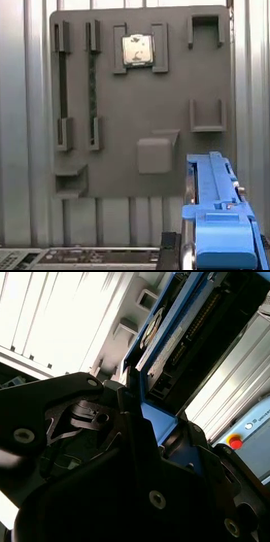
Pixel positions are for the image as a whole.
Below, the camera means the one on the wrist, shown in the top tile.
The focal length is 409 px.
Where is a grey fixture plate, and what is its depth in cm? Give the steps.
Location: (142, 98)
Edges: (138, 8), (142, 196)
Size in pixels = √((142 − 138)² + (196 − 8)²) = 188 px
Real size ≈ 21.8 cm
Depth = focal length × real size / size in pixels = 409 × 21.8 / 188 = 47.4 cm
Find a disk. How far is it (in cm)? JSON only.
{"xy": [215, 242], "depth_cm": 11.7}
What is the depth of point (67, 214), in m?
0.484
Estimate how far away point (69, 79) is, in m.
0.468
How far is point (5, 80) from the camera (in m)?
0.483
